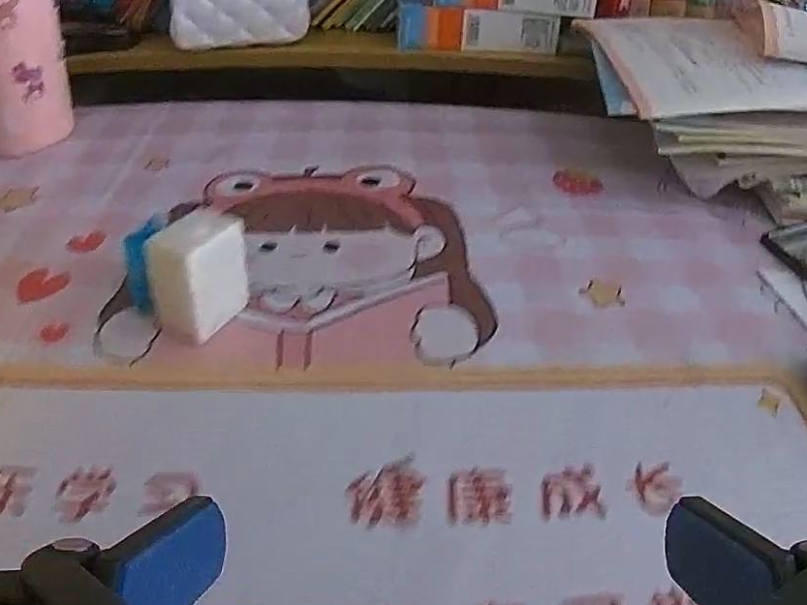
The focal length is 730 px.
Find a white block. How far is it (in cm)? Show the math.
Location: (198, 276)
Edge pixels: (193, 212), (202, 344)
Apparent span = sqrt((202 - 193)**2 + (344 - 212)**2) = 132 px
Physical span ~ 6.4 cm
Depth = focal length * physical span / apparent span = 730 * 6.4 / 132 = 35.4 cm
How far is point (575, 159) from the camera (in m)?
0.542
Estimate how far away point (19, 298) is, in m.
0.362
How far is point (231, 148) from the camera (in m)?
0.520
